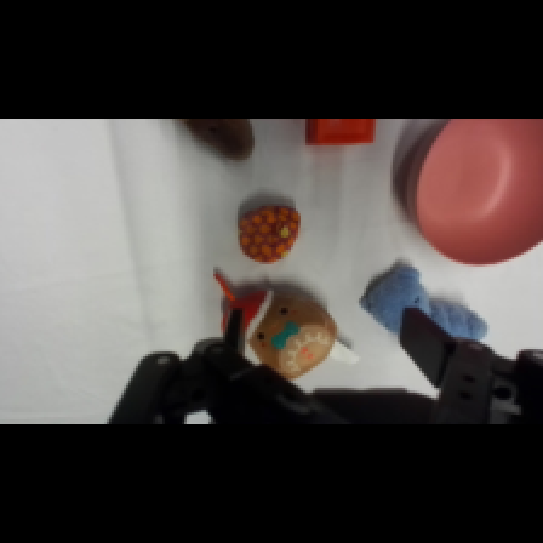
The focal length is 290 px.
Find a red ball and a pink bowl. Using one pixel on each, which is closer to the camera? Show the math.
Red ball: at (270, 231), depth ≈ 31.1 cm
Pink bowl: at (478, 187), depth ≈ 34.8 cm
Compare the depths: 31.1 < 34.8
Answer: red ball
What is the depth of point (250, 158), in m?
0.33
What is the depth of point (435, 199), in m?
0.35
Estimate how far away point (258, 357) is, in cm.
35.4
